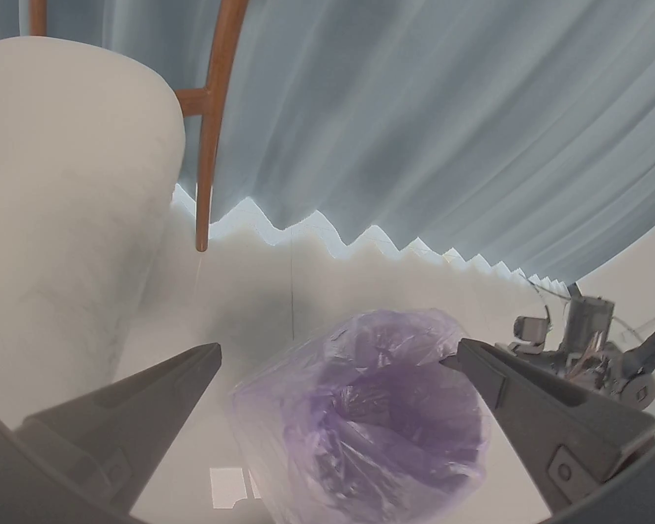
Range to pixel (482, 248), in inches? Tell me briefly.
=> The distance from the camera to pixel (482, 248) is 36 inches.
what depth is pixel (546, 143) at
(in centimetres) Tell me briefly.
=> The estimated depth of pixel (546, 143) from the camera is 49 centimetres.
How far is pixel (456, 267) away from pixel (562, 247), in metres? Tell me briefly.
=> Measured point to point, pixel (456, 267) and pixel (562, 247) are 0.66 metres apart.
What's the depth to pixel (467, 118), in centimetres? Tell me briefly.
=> The distance between the lens and pixel (467, 118) is 37 centimetres.
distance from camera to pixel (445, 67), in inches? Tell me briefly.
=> Pixel (445, 67) sits 14 inches from the camera.
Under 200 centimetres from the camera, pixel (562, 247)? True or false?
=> True
